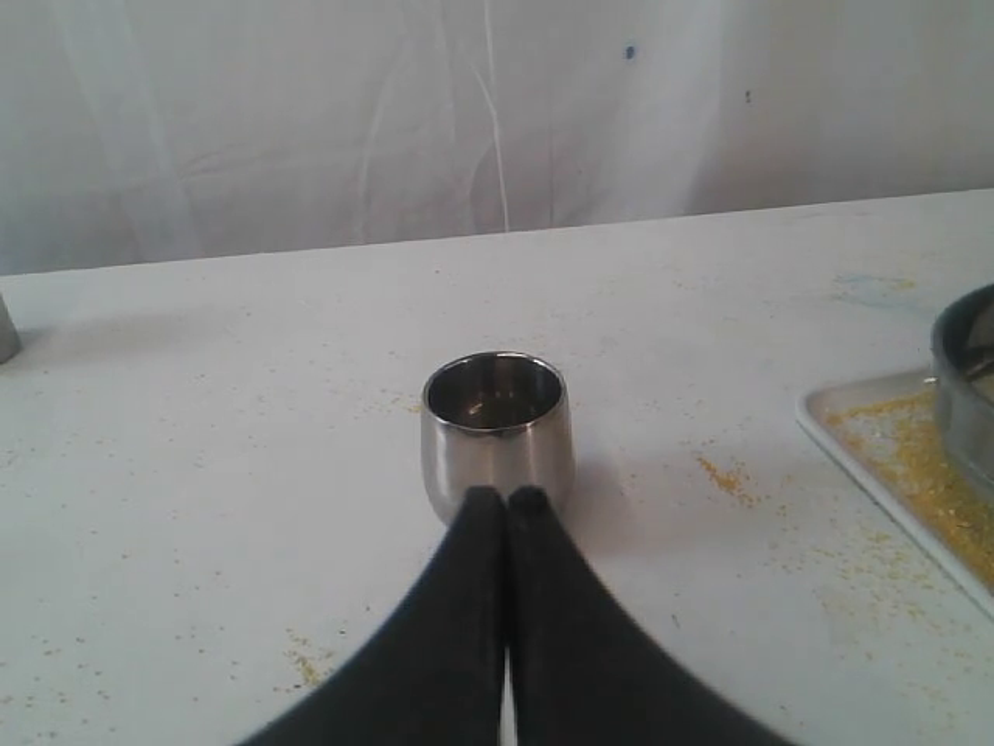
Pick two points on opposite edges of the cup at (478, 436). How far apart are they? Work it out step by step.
Real size ≈ 6.7 cm
Edges: (422, 443), (570, 425)
Size in pixels = √((570 - 422)² + (443 - 425)²) = 149 px
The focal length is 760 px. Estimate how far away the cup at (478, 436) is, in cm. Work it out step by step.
Depth = focal length × real size / size in pixels = 760 × 6.7 / 149 = 34.2 cm
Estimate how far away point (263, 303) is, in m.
0.637
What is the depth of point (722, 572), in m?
0.345
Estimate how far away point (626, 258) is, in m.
0.654
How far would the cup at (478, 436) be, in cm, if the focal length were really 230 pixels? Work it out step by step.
Depth = focal length × real size / size in pixels = 230 × 6.7 / 149 = 10.3 cm
